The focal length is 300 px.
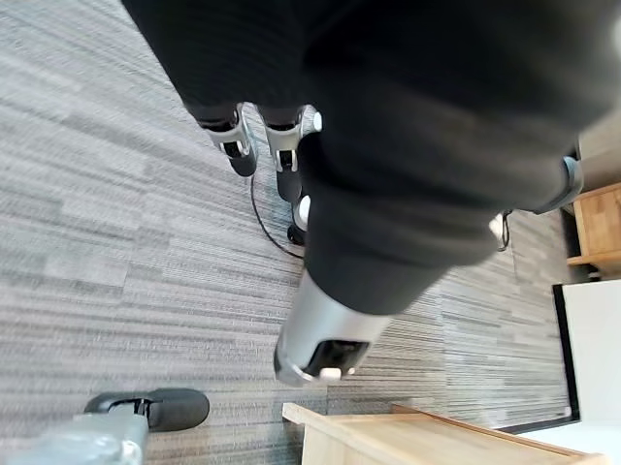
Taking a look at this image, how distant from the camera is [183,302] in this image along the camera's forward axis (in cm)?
55.5

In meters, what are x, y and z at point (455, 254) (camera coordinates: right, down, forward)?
(0.029, 0.001, 0.063)

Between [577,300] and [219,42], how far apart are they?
193.1 centimetres

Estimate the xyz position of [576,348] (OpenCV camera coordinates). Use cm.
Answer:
(123.2, 46.6, 143.3)

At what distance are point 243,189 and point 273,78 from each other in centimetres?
61.0

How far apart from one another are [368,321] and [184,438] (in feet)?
1.925

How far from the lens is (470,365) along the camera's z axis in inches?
39.57

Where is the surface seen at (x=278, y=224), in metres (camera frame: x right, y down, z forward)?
(-0.086, -0.059, 0.680)

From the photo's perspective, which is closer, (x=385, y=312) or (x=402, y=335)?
(x=385, y=312)

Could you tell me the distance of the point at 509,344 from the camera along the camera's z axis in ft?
3.859

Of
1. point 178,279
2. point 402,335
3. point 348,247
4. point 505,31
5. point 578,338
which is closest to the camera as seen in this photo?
point 505,31

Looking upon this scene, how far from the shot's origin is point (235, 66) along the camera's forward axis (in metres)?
0.066

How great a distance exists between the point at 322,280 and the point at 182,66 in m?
0.058

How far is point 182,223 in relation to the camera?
0.583 m

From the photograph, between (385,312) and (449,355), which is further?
(449,355)

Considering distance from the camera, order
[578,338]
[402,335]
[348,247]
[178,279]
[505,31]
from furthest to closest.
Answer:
[578,338], [402,335], [178,279], [348,247], [505,31]

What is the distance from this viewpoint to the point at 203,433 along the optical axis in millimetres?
532

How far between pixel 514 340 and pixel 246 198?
1180 mm

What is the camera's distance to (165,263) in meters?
0.554

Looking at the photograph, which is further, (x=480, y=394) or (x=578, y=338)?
(x=578, y=338)

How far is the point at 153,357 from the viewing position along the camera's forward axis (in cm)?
51.7

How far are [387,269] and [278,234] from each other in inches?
24.33

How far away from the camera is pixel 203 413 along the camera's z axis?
519 mm
